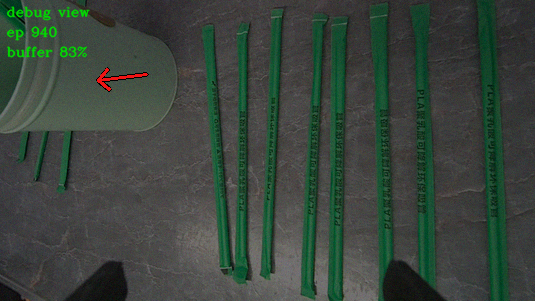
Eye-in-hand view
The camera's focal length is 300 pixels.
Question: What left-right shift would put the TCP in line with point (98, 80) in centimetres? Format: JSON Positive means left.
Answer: {"left_cm": 12.5}

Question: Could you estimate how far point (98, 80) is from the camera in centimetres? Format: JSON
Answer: {"value_cm": 24.4}

